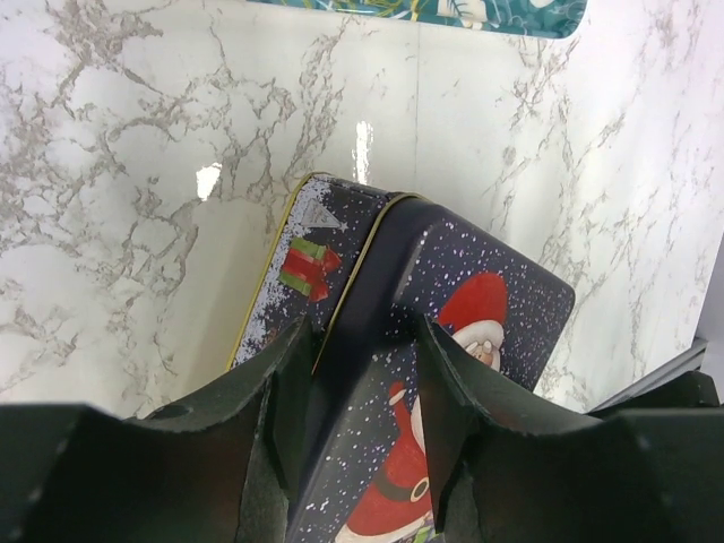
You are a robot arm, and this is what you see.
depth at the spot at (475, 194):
29cm.
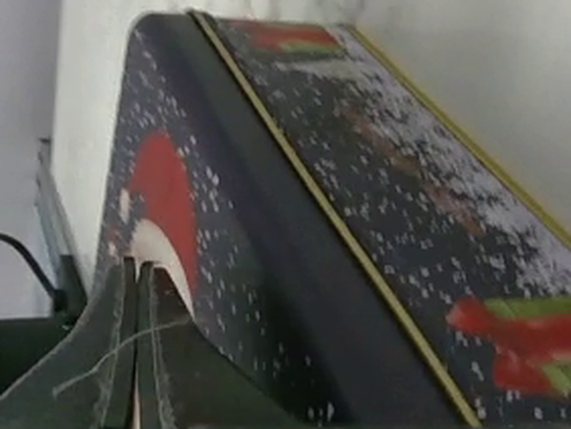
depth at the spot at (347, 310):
12cm.
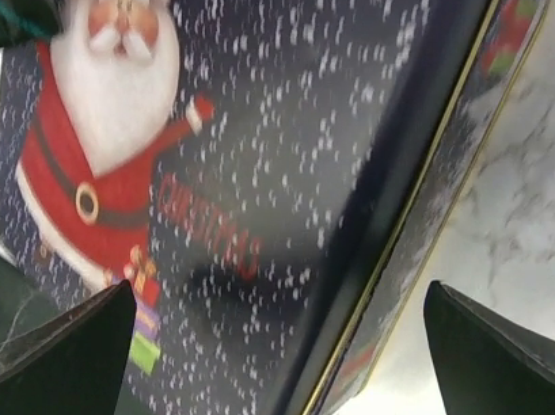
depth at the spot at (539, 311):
16cm.
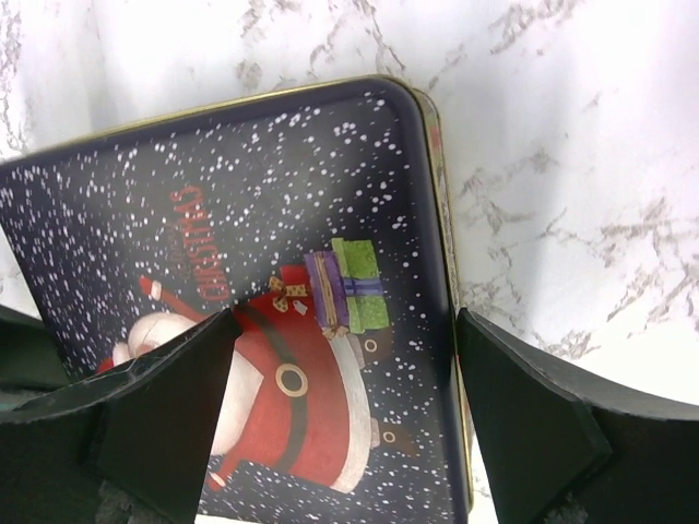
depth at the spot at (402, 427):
14cm.
